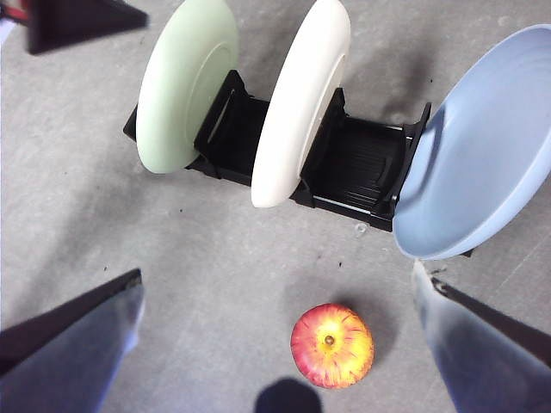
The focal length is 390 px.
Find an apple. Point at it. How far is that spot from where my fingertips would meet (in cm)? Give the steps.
Where the fingertips would meet: at (281, 280), depth: about 13.4 cm
Apple: at (333, 347), depth: about 32.5 cm
Ahead = object depth - fingertip depth = 32.5 - 13.4 = 19.1 cm
Right of the fingertips: about 4.3 cm
Down from the fingertips: about 9.3 cm
Distance = sqrt(ahead^2 + right^2 + down^2) = sqrt(19.1^2 + 4.3^2 + 9.3^2) = 21.7 cm
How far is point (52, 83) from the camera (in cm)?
66.5
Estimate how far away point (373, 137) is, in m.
0.443
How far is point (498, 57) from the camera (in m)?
0.325
